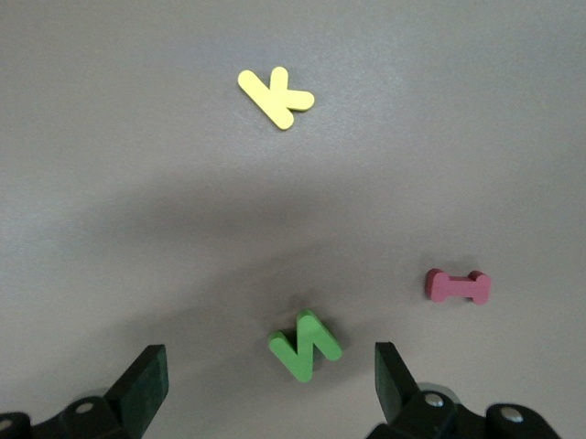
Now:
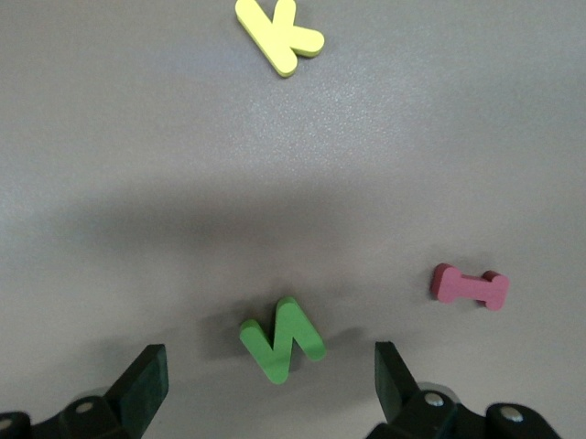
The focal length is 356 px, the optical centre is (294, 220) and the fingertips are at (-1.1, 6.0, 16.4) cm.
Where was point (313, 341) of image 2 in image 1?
[330, 345]
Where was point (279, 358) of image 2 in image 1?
[303, 361]
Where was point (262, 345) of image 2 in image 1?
[287, 351]
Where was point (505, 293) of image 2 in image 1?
[489, 289]
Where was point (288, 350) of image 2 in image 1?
[310, 354]
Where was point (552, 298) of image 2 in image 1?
[530, 289]
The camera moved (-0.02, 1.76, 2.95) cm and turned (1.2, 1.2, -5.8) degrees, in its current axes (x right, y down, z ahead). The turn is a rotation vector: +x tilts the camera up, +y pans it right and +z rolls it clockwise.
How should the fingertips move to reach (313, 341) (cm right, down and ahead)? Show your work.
Same point in image 1: (330, 345)
Lens distortion: small
Without the rotation = (330, 345) rotated by (-1.2, -1.2, 5.8) degrees = (309, 356)
Parallax in y = 356 - 341 = 15 px
Pixels from centre = 356 - 220 = 136 px
Depth = (focal length · move down - pixels from centre · move ahead) / parallax = (356 · 1.76 - 136 · 2.95) / 15 = (626.56 - 401.2) / 15 = 225.36 / 15 = 15.0 cm
Right of the camera = (x - centre x) · depth / focal length = (313 - 294) · 15.0 / 356 = 0.8 cm
Down from the camera = (y - centre y) · depth / focal length = (341 - 220) · 15.0 / 356 = 5.1 cm
Offset = (right, down, depth) - fingertips = (0.8, 5.1, 15.0) - (-1.1, 6.0, 16.4) = (1.9, -0.9, -1.4) cm
Would closing now pinch that exact spot? yes
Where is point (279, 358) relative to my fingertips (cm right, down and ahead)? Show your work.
Same point in image 1: (303, 361)
Lens distortion: small
Without the rotation = (303, 361) rotated by (-1.2, -1.2, 5.8) degrees = (281, 370)
Parallax in y = 370 - 358 = 12 px
Pixels from centre = 370 - 220 = 150 px
Depth = (focal length · move down - pixels from centre · move ahead) / parallax = (356 · 1.76 - 150 · 2.95) / 12 = (626.56 - 442.5) / 12 = 184.06 / 12 = 15.3 cm
Right of the camera = (x - centre x) · depth / focal length = (279 - 294) · 15.3 / 356 = -0.6 cm
Down from the camera = (y - centre y) · depth / focal length = (358 - 220) · 15.3 / 356 = 5.9 cm
Offset = (right, down, depth) - fingertips = (-0.6, 5.9, 15.3) - (-1.1, 6.0, 16.4) = (0.5, -0.1, -1.1) cm
Would closing now pinch that exact spot? yes
